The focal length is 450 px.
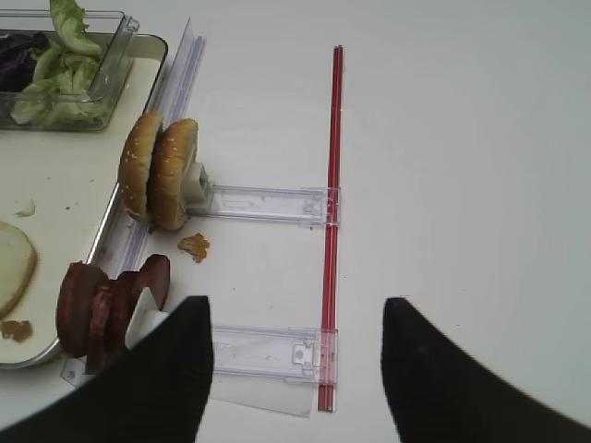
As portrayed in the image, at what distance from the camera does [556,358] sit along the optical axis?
0.327 metres

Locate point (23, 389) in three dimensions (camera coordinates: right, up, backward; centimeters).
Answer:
(-19.0, -12.6, -31.4)

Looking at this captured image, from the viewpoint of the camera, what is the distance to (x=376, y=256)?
37.3 cm

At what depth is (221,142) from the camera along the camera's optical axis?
0.445 meters

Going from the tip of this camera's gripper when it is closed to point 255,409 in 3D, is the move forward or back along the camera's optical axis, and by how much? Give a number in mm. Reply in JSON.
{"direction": "forward", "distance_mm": 188}

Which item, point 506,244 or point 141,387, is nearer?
point 141,387

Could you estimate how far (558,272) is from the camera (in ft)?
1.198

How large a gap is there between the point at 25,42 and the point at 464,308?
49.3cm

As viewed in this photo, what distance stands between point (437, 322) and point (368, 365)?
2.49 inches

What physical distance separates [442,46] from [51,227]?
45.4 centimetres

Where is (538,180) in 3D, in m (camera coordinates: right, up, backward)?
(0.221, 0.025, -0.418)

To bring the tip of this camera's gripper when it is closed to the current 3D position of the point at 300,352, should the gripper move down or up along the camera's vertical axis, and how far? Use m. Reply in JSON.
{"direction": "down", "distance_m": 0.072}

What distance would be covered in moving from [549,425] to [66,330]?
0.272 metres

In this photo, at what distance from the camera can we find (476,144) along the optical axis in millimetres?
443

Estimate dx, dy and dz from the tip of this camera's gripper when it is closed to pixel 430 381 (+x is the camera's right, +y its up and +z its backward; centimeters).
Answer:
(2.4, 0.1, 3.6)

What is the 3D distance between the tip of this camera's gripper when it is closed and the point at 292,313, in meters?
0.231

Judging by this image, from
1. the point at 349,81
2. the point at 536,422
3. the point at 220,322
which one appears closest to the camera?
the point at 536,422

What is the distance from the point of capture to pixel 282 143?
0.444 m

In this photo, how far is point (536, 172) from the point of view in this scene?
0.423m

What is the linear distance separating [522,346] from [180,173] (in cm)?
28.1

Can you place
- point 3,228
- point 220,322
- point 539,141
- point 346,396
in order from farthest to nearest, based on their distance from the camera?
point 539,141 → point 3,228 → point 220,322 → point 346,396

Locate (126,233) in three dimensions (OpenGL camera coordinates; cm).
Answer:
(-14.7, -2.2, -38.6)

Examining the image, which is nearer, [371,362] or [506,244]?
[371,362]

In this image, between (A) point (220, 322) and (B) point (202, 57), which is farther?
(B) point (202, 57)

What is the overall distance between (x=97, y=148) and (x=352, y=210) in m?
0.253

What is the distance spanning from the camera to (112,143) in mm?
442

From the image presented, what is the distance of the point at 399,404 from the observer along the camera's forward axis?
0.103 meters
